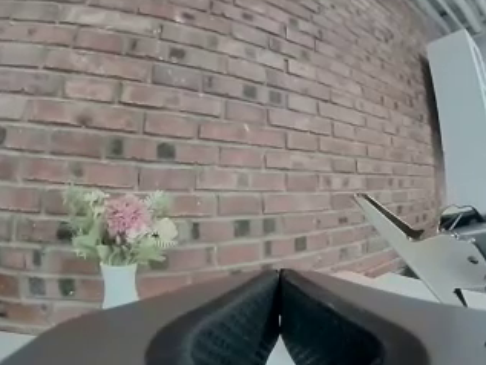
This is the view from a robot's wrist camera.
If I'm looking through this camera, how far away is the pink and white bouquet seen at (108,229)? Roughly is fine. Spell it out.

two hundred ninety-six millimetres

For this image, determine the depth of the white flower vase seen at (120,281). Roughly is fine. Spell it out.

two hundred ninety-seven millimetres

